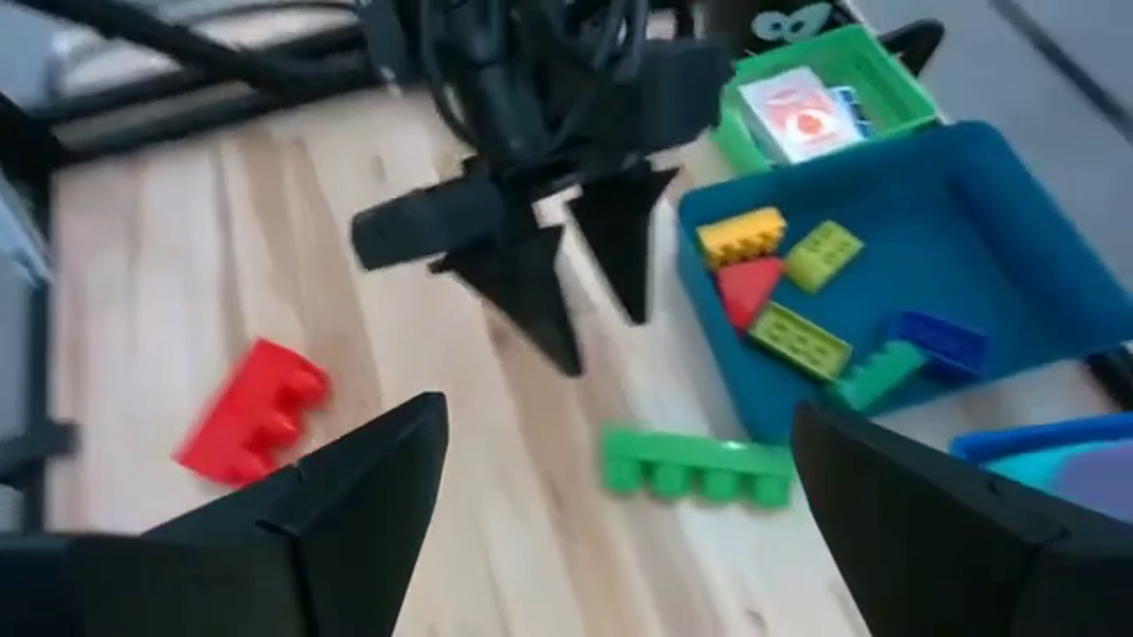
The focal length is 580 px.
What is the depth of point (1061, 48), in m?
1.732
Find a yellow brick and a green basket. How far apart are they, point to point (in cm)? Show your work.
Yellow brick: pixel (740, 237), depth ~ 42.7 cm
Green basket: pixel (847, 59), depth ~ 49.7 cm
Offset in the image plane ~ 20.2 cm
Depth offset = 49.7 - 42.7 = 7.0 cm
Distance = sqrt(offset in the image plane**2 + depth offset**2) = sqrt(20.2**2 + 7.0**2) = 21.4 cm
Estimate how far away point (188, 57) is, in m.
0.458
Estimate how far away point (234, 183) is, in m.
0.501
